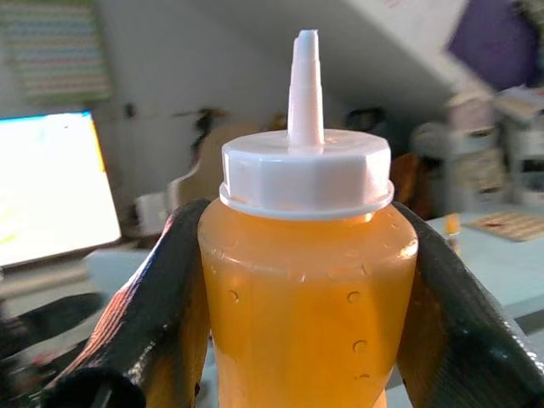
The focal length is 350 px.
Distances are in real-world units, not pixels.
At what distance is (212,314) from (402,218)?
0.04 metres

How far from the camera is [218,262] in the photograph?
0.198ft

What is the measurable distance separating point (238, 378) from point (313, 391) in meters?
0.01

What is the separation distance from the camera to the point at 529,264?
0.85 meters

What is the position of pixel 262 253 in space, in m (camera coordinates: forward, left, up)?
(0.061, 0.002, -0.009)

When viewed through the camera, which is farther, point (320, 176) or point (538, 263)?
point (538, 263)

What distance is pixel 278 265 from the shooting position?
6.0 cm

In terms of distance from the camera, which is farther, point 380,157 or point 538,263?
point 538,263

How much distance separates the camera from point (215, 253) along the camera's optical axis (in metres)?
0.06

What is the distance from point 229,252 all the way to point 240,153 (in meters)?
0.02

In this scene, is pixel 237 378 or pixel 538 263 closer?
pixel 237 378

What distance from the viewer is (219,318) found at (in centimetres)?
6.5

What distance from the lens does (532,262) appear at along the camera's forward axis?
2.814 feet

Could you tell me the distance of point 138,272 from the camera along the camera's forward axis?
0.06 metres

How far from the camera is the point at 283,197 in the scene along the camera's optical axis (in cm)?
6.0

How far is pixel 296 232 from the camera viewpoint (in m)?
0.06

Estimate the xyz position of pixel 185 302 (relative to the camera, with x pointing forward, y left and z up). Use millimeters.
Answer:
(56, 14, -16)

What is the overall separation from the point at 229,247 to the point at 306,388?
0.109 ft

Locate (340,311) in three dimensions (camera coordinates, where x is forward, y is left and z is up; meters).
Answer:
(0.060, -0.012, -0.019)

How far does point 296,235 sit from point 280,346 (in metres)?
0.02
